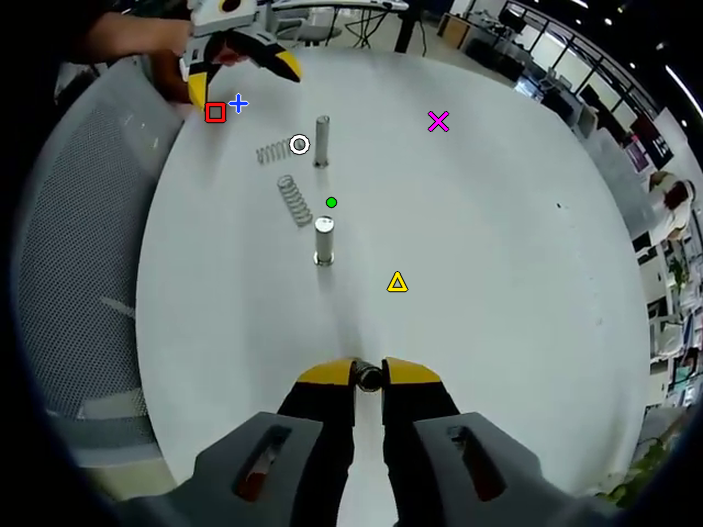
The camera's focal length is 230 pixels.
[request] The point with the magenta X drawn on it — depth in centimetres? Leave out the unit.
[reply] 29.9
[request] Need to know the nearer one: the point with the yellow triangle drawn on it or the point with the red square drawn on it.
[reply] point with the yellow triangle drawn on it
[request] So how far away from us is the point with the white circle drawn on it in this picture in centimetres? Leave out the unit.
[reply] 23.1
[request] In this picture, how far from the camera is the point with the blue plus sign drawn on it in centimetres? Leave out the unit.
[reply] 25.4
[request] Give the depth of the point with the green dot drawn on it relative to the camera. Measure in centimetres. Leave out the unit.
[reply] 21.0
